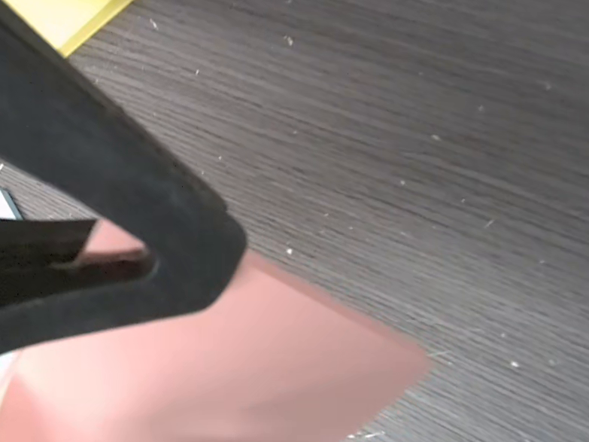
Q: what is distance of pixel column 275, row 311 to the camera
(in centimeters) No need to be exact. Answer in a sentence.
A: Its depth is about 10 centimetres.
Q: what is distance between pixel column 430, row 318 and pixel column 584, row 61
(in centimeters) No need to be exact. Tell me briefly.
A: Best guess: 10 centimetres.
Q: Verify: pixel column 584, row 61 has smaller depth from the camera than pixel column 185, row 363.
A: no
Q: How distant is pixel column 393, row 43 from pixel column 474, row 62? (in centimeters) No need to be exact. Tell me briefly.
A: Estimated: 3 centimetres.
Q: Guess how far pixel column 430, row 318 is from the lens. (in centimeters) No need to be exact. Tell me briefly.
A: Estimated at 23 centimetres.
Q: Please determine how far apart pixel column 360, row 293 and pixel column 275, row 311 are. (in centimeters) No need to be exact. Tell me briefly.
A: 13 centimetres or so.
Q: i need the depth for pixel column 474, row 62
(in centimeters) No need to be exact. Answer in a sentence.
A: Its depth is about 23 centimetres.
Q: How much distance separates the camera from pixel column 360, row 293? (in centimeters) No need to be exact. Tell me briefly.
A: Estimated at 23 centimetres.
